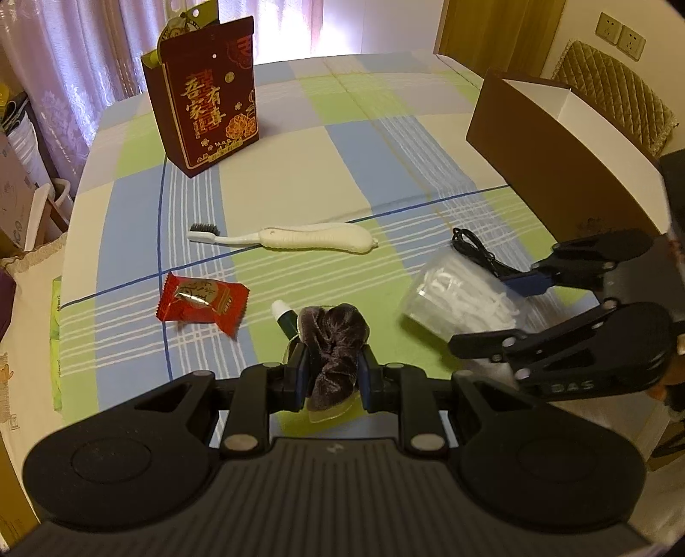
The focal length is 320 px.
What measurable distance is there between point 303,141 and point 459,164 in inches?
8.13

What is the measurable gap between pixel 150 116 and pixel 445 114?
19.29 inches

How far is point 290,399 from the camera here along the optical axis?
0.327 feet

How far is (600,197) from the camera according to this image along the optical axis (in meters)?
0.238

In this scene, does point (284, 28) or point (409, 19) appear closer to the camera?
point (409, 19)

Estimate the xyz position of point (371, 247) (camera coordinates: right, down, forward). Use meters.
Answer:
(0.034, -0.024, 0.295)

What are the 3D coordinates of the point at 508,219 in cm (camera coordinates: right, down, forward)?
(20.4, -6.3, 33.3)

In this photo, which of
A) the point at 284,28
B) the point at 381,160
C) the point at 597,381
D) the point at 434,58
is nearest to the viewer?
the point at 597,381

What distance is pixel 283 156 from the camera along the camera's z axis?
36.7cm

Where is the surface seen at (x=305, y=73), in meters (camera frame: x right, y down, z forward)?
(-0.054, -0.372, 0.510)

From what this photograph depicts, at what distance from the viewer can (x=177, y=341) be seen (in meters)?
0.238

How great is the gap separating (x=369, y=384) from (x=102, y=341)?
0.840 feet

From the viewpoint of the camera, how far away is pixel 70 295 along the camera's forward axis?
249 millimetres

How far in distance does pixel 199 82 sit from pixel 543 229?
0.420m

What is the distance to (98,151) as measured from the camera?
37.4 centimetres

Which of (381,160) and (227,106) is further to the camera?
(381,160)

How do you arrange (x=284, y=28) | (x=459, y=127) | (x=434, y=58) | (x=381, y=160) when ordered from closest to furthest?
(x=381, y=160)
(x=459, y=127)
(x=434, y=58)
(x=284, y=28)

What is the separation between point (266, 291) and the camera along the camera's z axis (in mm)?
269

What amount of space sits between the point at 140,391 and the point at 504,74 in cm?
55.0

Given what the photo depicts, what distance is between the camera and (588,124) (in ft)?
1.249

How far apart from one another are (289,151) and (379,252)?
0.180m

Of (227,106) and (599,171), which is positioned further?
(227,106)

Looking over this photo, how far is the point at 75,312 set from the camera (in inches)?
9.48
